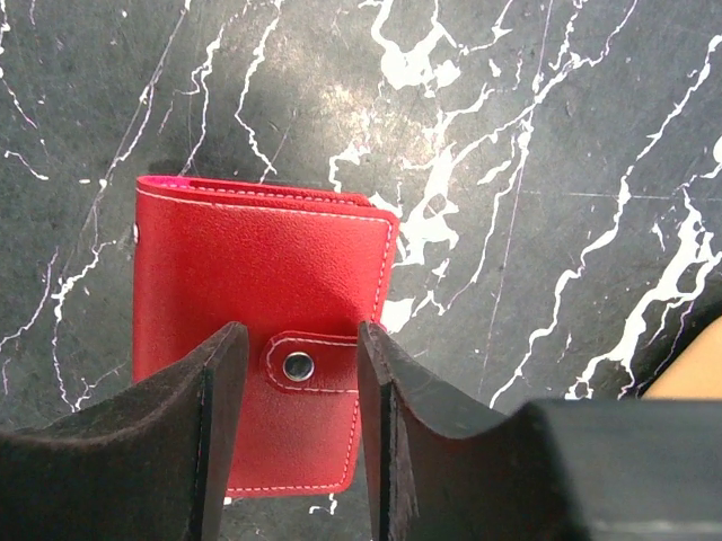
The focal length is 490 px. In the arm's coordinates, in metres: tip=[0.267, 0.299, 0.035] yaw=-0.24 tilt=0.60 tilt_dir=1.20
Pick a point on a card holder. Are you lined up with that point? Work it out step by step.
Card holder: at (262, 256)
Where the gripper would land if lowered vertically: (298, 333)
Offset right in the image ≈ -0.010 m
Offset up in the image ≈ 0.025 m
Image right, in the arm's axes = (cos(yaw), sin(yaw)) = (cos(-0.24), sin(-0.24)) = (0.971, -0.238)
Image up, in the arm's axes = (-sin(yaw), cos(yaw)) = (0.238, 0.971)
Move = offset right · image right + offset up · image up = -0.010 · (0.971, -0.238) + 0.025 · (0.238, 0.971) = (-0.004, 0.027) m
Goal = tip + move = (0.267, 0.299) + (-0.004, 0.027) = (0.263, 0.326) m
Length of the move = √((-0.004)² + 0.027²) = 0.027 m
Lined up (within 0.02 m)? 0.027 ≥ 0.02, so no
